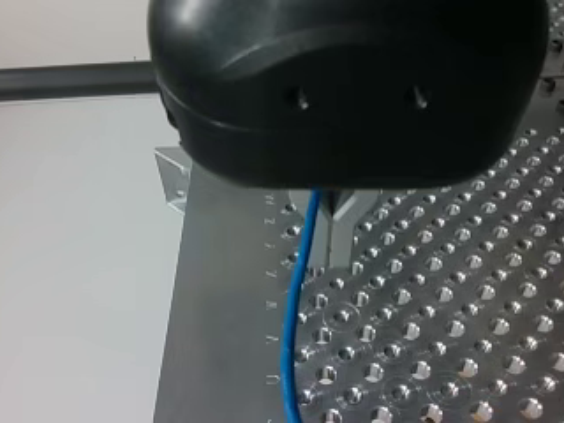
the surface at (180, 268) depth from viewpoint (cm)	28
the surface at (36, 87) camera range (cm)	51
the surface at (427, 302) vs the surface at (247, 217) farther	surface at (247, 217)
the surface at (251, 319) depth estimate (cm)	25
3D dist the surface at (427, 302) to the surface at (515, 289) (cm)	4
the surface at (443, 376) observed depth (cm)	22
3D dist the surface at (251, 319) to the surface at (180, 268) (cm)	5
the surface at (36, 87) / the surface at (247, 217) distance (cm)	31
